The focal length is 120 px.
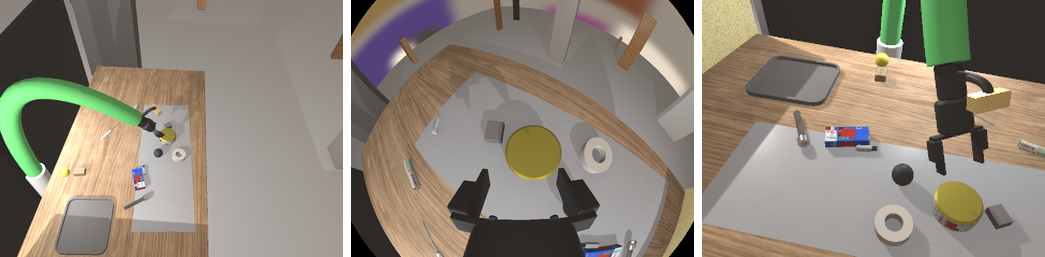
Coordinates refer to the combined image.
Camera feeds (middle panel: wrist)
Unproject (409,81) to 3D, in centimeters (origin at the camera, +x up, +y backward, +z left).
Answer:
(18.7, -30.7, 45.3)

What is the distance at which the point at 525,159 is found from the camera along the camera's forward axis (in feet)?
0.544

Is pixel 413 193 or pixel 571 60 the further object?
pixel 571 60

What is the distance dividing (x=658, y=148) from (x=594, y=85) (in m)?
1.207

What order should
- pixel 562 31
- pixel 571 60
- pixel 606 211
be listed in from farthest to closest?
pixel 571 60, pixel 562 31, pixel 606 211

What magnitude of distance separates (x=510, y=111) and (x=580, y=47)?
80.40 inches

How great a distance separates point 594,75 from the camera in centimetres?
120.5

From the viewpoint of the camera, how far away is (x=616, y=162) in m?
0.192

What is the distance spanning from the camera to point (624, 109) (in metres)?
1.008

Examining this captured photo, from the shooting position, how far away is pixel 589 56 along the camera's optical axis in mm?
1392

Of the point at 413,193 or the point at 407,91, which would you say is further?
the point at 407,91

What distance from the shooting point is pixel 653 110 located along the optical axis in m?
1.037

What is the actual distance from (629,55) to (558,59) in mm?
1282

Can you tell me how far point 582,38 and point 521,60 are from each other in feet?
5.139

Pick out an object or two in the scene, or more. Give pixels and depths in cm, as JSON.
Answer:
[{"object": "can", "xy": [533, 152], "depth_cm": 17.0}, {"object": "bolt", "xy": [435, 131], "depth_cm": 20.7}, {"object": "block", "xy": [495, 131], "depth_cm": 20.3}, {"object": "plug", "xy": [590, 244], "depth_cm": 11.8}, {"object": "battery", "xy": [412, 174], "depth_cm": 16.3}]

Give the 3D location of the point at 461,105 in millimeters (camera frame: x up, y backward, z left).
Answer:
(53, -247, 139)

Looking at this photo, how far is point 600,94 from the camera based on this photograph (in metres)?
1.081

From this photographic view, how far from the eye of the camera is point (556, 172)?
19.0 cm
